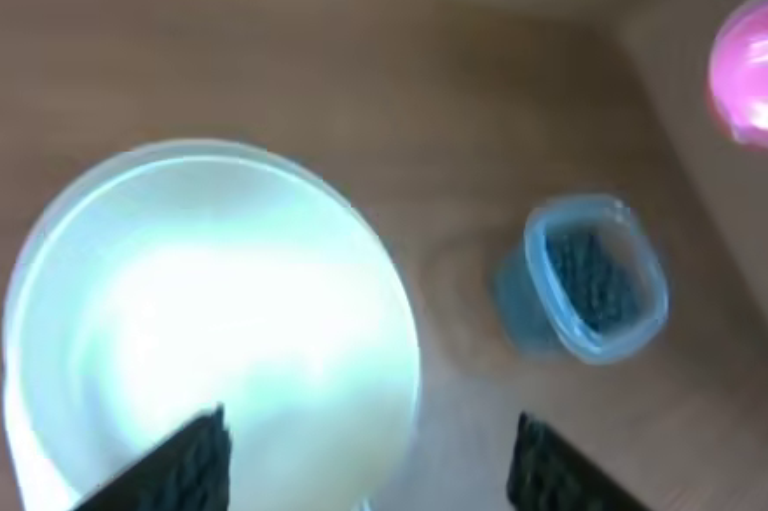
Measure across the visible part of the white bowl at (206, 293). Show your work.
True size ≈ 16.8 cm
Opposite edges: (13, 279), (416, 405)
Size in pixels = √((416 - 13)² + (405 - 279)²) = 422 px
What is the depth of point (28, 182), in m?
0.300
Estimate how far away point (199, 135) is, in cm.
37.3
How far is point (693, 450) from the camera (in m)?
0.556
